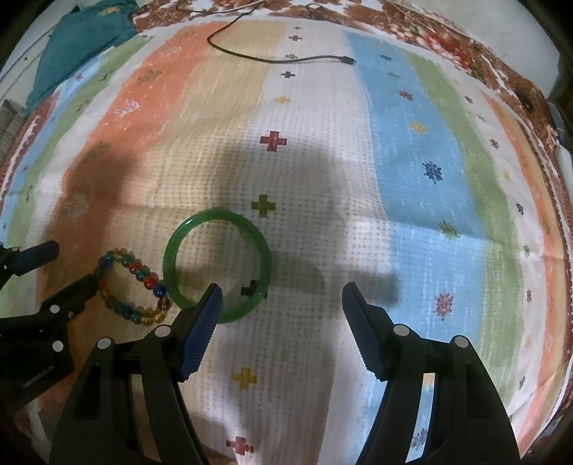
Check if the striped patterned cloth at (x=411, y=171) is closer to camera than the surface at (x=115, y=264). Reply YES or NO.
NO.
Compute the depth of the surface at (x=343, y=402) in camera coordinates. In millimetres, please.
107 millimetres.
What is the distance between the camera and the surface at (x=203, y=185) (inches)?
6 inches.
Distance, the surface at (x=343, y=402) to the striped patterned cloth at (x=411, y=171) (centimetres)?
18 centimetres.
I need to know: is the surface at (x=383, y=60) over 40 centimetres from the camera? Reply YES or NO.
NO.
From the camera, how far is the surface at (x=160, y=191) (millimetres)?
147 millimetres.
